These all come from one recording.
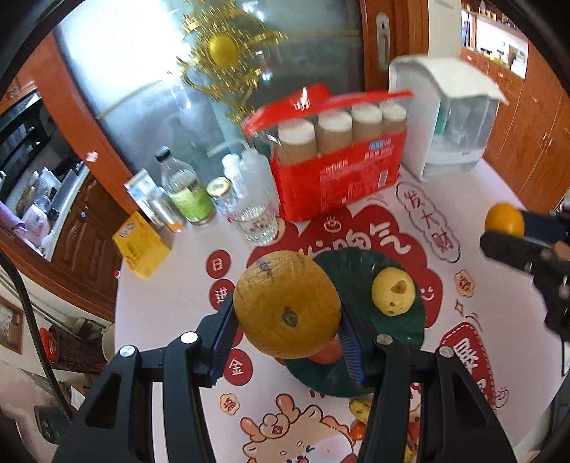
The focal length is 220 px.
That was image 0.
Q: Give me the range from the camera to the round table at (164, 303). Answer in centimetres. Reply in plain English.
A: I'd say 39.2 cm.
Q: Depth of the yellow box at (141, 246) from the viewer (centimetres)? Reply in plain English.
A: It's 42.5 cm away.
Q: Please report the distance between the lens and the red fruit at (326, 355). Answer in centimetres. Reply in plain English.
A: Somewhere near 25.5 cm.
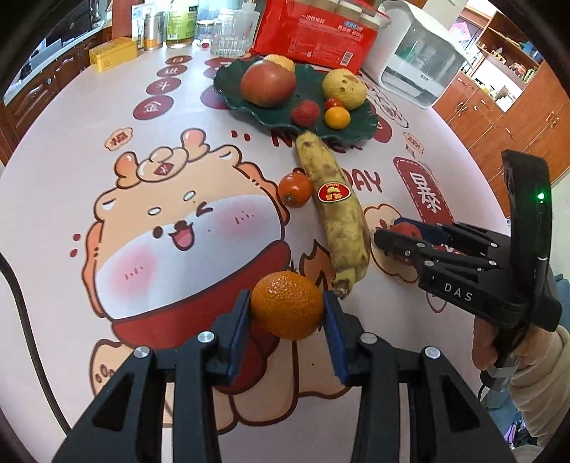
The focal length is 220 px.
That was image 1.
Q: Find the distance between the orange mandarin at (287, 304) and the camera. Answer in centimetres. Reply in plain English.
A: About 10.0 cm from the camera.
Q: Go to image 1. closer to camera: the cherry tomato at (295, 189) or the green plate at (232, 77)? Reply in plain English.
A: The cherry tomato is closest.
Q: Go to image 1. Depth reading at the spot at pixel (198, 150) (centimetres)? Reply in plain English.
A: About 18.9 cm from the camera.
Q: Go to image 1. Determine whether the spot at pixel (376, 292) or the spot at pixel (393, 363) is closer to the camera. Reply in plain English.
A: The spot at pixel (393, 363) sits closer.
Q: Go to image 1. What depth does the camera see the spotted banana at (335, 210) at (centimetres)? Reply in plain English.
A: Looks like 15.5 cm.
